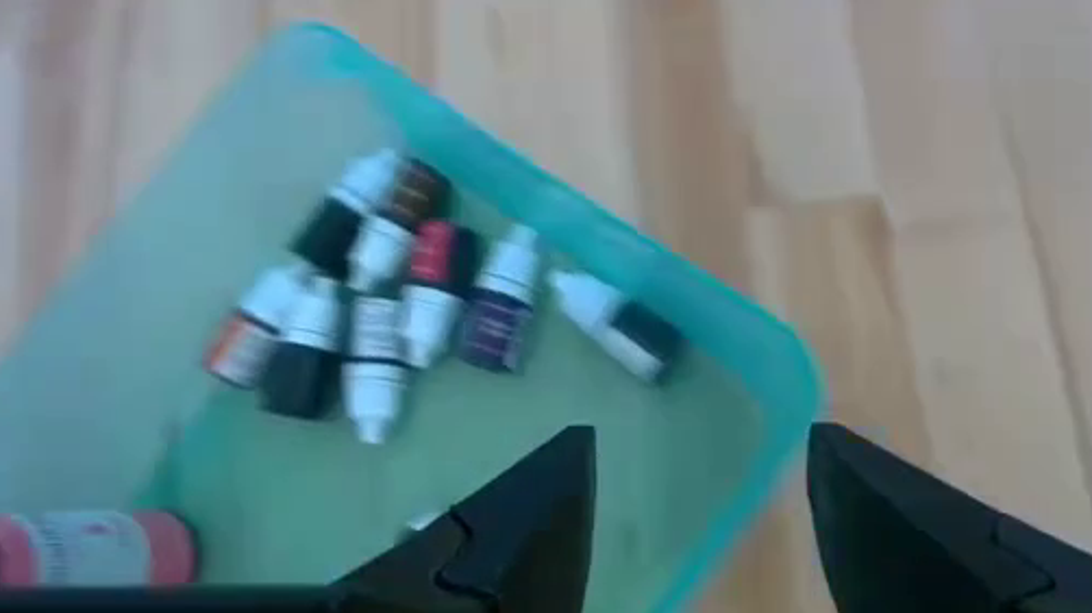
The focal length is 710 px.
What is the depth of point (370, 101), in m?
0.220
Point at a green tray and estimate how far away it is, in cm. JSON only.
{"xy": [98, 424], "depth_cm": 24.0}
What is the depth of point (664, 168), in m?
0.246
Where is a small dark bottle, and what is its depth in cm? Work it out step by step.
Position in the image: (296, 383)
Endpoints: (292, 415), (320, 276)
Span in pixels = sqrt((320 - 292)^2 + (415 - 276)^2) = 142 px
True span: about 4.7 cm
Depth = focal length * true span / span in pixels = 710 * 4.7 / 142 = 23.5 cm
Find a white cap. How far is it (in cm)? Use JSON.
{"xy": [590, 301], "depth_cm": 22.3}
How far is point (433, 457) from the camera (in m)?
0.234
